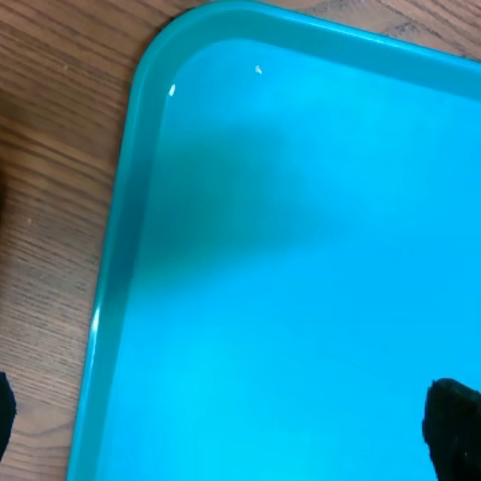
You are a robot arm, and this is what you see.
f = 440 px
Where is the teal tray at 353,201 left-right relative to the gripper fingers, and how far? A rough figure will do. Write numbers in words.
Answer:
seventy-one millimetres right
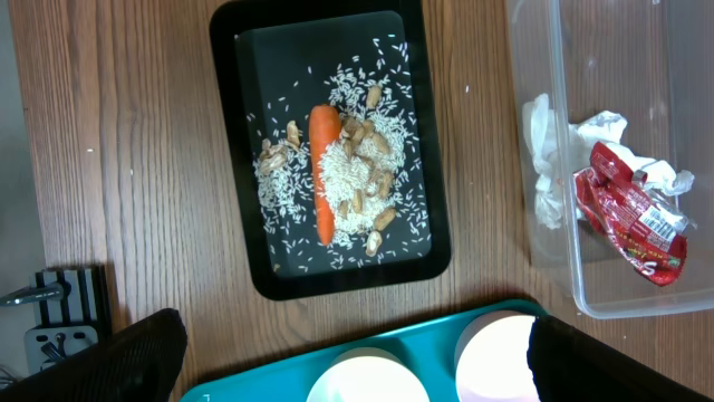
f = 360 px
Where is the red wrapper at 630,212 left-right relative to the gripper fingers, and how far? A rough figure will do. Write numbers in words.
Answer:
two hundred thirty-one millimetres right
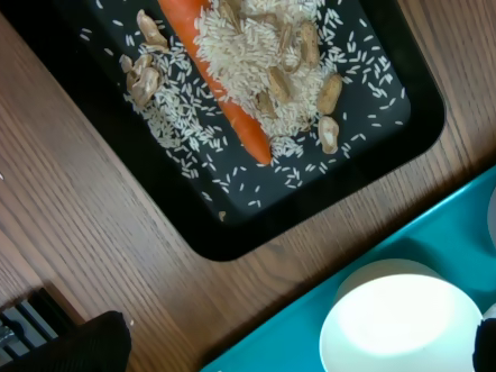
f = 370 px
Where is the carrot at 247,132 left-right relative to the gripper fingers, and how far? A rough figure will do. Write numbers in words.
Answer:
thirty-seven millimetres left
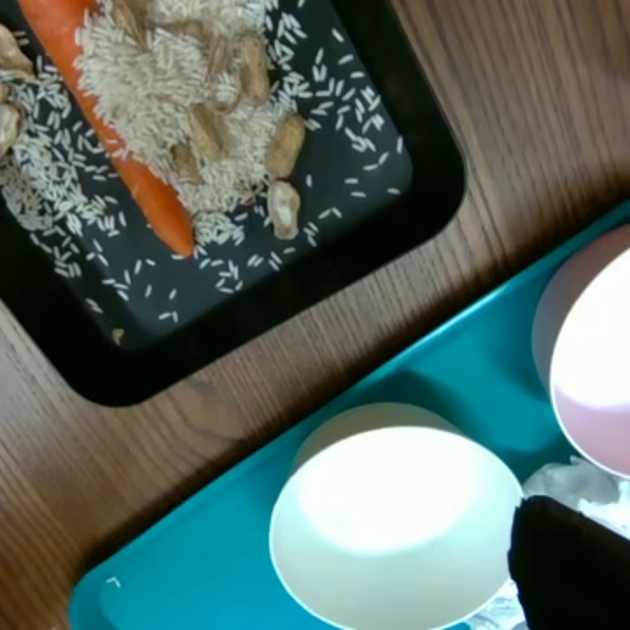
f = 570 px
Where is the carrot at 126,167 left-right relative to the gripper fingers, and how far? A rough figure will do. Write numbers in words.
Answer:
forty-seven millimetres left
